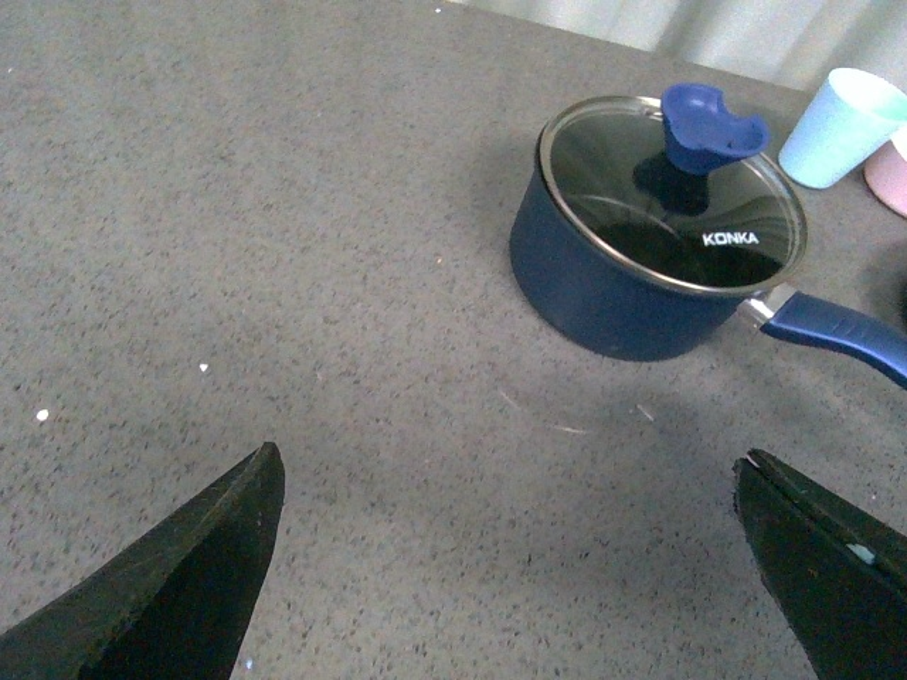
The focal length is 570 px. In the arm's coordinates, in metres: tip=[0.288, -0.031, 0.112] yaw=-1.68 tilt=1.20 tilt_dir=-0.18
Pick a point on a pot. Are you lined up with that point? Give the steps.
Pot: pixel (625, 275)
Where the gripper would land, going straight down: (378, 656)
Offset right in the picture ≈ 0.103 m
Offset up in the picture ≈ 0.167 m
Picture right, in the arm's axes = (cos(yaw), sin(yaw)) = (cos(-1.68), sin(-1.68)) = (-0.109, -0.994)
Picture up, in the arm's axes = (-sin(yaw), cos(yaw)) = (0.994, -0.109)
Move = offset right × picture right + offset up × picture up = 0.103 × (-0.109, -0.994) + 0.167 × (0.994, -0.109) = (0.155, -0.121) m
New position = tip + move = (0.288, -0.031) + (0.155, -0.121) = (0.443, -0.152) m
Distance to move = √(0.155² + (-0.121)²) = 0.197 m
Lined up (within 0.02 m)? 0.197 ≥ 0.02, so no
